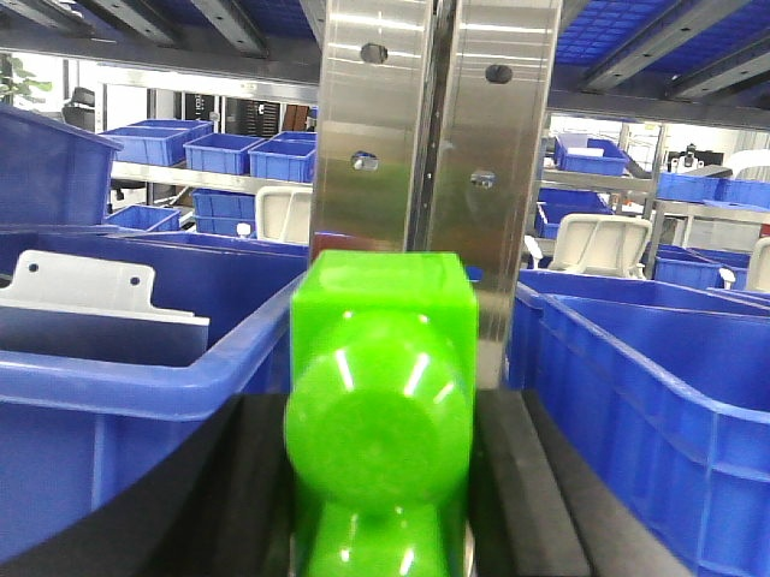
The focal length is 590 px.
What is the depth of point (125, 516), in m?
0.07
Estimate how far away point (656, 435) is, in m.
0.32
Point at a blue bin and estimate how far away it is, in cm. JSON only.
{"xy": [146, 374], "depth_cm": 20.4}
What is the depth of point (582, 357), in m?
0.46
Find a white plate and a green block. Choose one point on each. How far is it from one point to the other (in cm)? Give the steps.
White plate: at (84, 283), depth ≈ 22.6 cm
Green block: at (383, 362), depth ≈ 8.7 cm
Offset across the image ≈ 11.1 cm
Depth offset = 22.6 - 8.7 = 13.9 cm
Total distance = √(offset across the image² + depth offset²) = √(11.1² + 13.9²) = 17.8 cm
